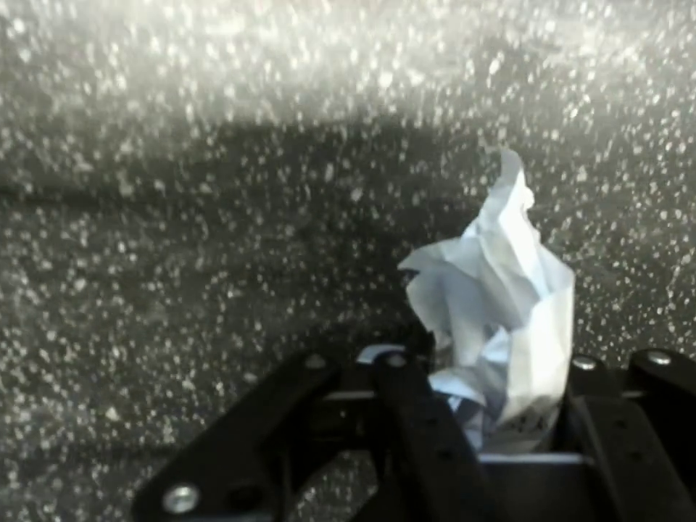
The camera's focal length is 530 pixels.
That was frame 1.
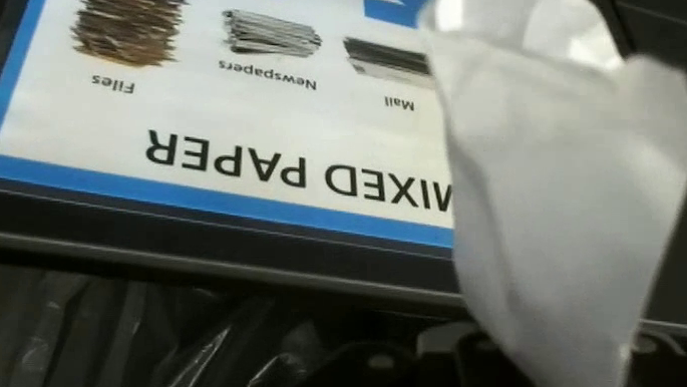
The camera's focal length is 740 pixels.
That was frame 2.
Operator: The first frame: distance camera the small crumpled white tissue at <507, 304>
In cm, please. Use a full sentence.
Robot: The small crumpled white tissue at <507, 304> sits 12.0 centimeters from the camera.
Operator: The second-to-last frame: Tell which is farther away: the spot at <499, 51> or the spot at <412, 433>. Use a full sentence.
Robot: Between the spot at <499, 51> and the spot at <412, 433>, the one lying at greater depth is the spot at <499, 51>.
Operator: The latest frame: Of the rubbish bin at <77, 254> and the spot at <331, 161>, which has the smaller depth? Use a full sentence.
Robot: From the camera's viewpoint, the closer of the rubbish bin at <77, 254> and the spot at <331, 161> is the rubbish bin at <77, 254>.
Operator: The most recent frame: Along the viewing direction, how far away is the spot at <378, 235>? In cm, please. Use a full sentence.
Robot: The camera is separated from the spot at <378, 235> by 31.4 centimeters.
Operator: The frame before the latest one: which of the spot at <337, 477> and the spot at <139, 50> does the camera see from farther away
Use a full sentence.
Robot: Of the spot at <337, 477> and the spot at <139, 50>, the one farther from the camera is the spot at <337, 477>.
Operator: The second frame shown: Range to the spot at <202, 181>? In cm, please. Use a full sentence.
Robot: Along the camera's viewing axis, the spot at <202, 181> is 30.3 centimeters out.
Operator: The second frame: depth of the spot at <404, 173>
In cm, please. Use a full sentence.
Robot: The range from the camera to the spot at <404, 173> is 34.1 centimeters.
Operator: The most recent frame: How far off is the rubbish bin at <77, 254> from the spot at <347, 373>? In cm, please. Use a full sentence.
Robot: The distance from the spot at <347, 373> to the rubbish bin at <77, 254> is 18.2 centimeters.
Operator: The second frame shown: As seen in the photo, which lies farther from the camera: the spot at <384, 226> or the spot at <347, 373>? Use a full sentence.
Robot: Between the spot at <384, 226> and the spot at <347, 373>, the greater distance from the camera belongs to the spot at <384, 226>.
